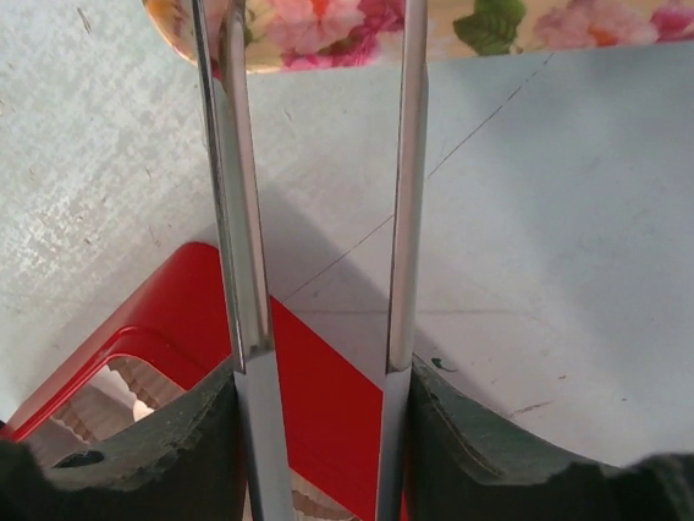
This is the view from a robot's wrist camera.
the floral tray near <307, 33> forward separation from the jaw tips along the gripper's pointing direction (cm) = 7.7
the floral tray near <307, 33> lateral displacement from the gripper axis (cm) = left: 0.4
